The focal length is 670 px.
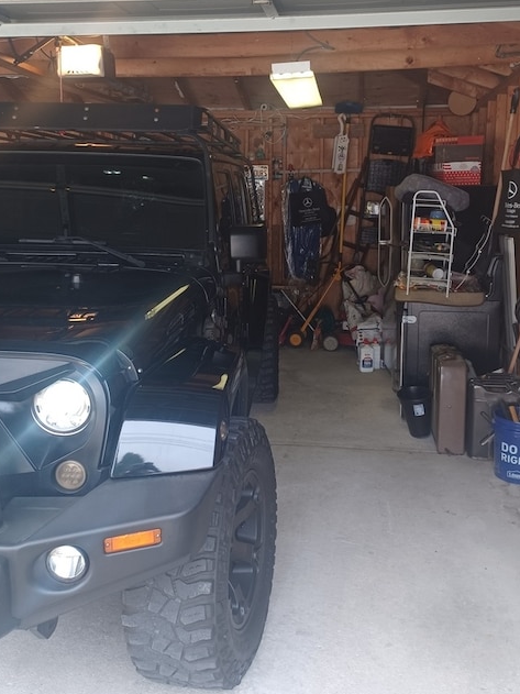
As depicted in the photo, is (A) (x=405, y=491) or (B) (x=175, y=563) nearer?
(B) (x=175, y=563)

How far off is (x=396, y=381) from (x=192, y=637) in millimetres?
3857

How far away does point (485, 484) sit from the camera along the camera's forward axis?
3.76m

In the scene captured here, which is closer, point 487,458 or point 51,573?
point 51,573

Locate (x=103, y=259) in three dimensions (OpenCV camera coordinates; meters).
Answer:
(-0.62, -0.35, 2.65)

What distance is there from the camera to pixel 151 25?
10.5ft

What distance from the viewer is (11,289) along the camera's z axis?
2.32 meters

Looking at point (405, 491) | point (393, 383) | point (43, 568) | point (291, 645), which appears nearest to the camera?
point (43, 568)

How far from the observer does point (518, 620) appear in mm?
2528

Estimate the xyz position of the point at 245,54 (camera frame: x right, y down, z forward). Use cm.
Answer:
(-10, -208, 465)

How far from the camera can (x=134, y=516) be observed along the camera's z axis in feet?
5.42

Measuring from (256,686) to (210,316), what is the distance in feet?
4.62

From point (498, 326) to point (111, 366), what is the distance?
12.1 ft

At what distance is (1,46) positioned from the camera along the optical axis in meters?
4.75

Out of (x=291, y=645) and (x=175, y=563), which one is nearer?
(x=175, y=563)

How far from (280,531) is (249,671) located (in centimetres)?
99

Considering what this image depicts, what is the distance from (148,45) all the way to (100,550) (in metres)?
4.16

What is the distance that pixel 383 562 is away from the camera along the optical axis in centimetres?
295

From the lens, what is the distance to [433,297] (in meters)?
4.83

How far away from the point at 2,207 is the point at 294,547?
6.43ft

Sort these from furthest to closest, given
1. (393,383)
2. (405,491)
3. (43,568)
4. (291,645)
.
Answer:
1. (393,383)
2. (405,491)
3. (291,645)
4. (43,568)

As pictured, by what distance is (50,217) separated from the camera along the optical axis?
2787mm

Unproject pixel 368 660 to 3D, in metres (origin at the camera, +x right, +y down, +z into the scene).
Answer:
(0.38, 1.08, 2.33)
